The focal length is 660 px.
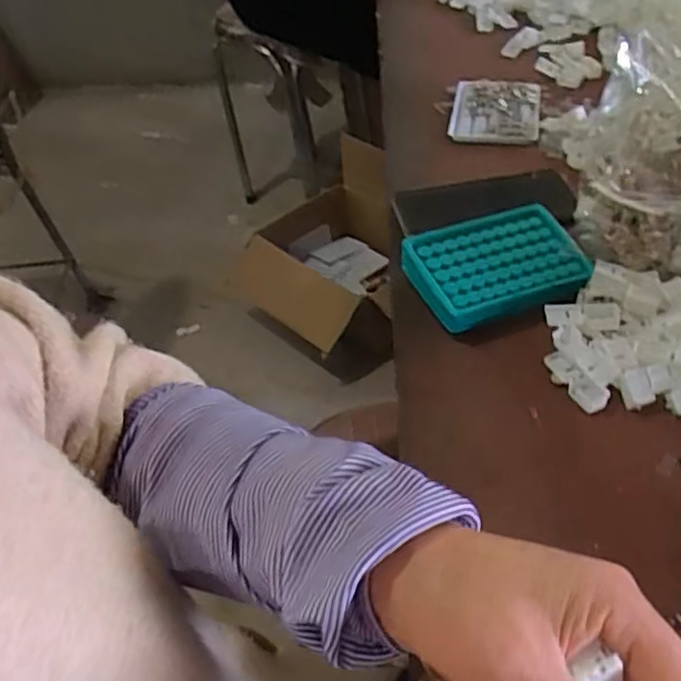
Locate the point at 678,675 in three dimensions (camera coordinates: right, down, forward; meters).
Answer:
(0.107, 0.107, 0.184)

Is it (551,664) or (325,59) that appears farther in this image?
(325,59)

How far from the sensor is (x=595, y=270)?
1.647 feet

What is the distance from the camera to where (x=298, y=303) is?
173.4cm

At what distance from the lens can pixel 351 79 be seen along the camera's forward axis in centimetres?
193.3

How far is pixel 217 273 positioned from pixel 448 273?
1.489 meters

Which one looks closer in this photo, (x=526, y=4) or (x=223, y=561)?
(x=223, y=561)

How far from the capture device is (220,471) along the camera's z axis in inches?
11.72

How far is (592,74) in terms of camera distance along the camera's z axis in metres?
0.833

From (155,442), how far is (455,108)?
592 mm

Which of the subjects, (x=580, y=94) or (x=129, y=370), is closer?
(x=129, y=370)

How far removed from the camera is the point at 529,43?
3.024 ft

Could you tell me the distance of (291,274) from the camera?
1743 mm

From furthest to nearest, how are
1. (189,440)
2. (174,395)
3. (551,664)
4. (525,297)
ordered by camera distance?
(525,297) > (174,395) > (189,440) > (551,664)

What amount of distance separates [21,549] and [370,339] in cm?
138.1

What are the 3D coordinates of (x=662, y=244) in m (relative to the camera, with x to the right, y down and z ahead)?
(0.243, -0.072, 0.485)

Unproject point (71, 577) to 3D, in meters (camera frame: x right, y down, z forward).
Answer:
(-0.092, 0.084, 0.239)

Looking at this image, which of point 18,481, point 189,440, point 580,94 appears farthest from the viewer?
point 580,94

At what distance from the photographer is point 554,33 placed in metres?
0.925

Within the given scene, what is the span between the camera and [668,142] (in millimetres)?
506

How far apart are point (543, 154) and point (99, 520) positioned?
1.950 feet

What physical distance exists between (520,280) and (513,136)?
11.14 inches

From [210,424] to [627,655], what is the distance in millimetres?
213
